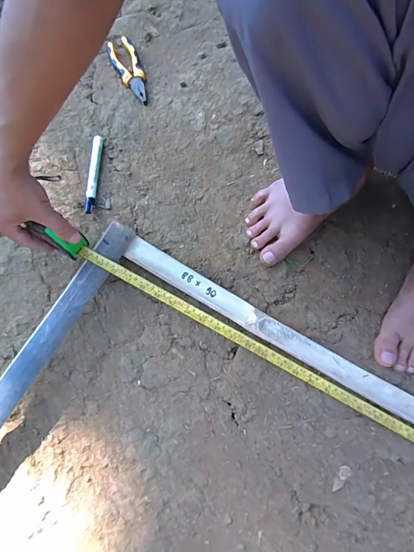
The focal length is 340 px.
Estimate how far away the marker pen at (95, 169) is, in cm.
57.8
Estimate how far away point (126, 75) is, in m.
0.626
